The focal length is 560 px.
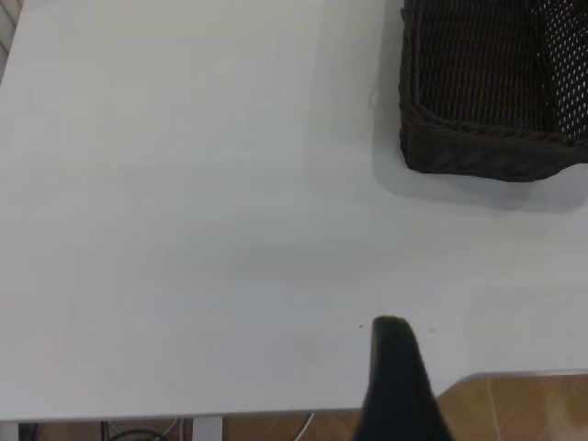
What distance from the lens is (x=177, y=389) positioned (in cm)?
45.1

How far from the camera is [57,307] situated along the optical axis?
1.567 ft

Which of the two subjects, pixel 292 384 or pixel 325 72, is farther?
pixel 325 72

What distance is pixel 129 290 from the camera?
1.595 feet

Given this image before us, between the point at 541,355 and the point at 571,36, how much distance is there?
31.3 cm

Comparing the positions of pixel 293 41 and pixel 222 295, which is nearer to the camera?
pixel 222 295

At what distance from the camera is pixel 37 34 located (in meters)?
0.609

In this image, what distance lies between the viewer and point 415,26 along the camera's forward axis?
0.502 meters

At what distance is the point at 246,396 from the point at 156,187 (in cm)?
21.2

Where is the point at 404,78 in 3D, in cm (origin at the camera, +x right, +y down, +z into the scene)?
(8.8, -12.6, 47.9)

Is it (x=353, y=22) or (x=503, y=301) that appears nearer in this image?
(x=503, y=301)

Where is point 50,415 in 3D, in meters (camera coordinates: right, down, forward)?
(-0.193, 0.146, 0.439)

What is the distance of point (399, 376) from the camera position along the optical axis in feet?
0.325

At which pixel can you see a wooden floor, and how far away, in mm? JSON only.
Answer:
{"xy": [524, 408], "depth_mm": 1067}

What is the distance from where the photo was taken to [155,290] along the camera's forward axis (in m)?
0.487

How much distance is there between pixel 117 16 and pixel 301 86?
223mm

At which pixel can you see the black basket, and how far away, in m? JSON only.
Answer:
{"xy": [487, 92], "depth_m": 0.574}

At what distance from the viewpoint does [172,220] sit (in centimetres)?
51.6

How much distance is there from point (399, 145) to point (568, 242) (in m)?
0.178
